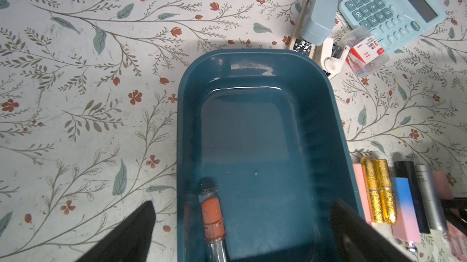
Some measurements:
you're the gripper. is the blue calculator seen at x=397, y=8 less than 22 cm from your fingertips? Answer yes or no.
No
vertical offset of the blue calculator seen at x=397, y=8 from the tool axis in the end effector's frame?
Up: 9.6 cm
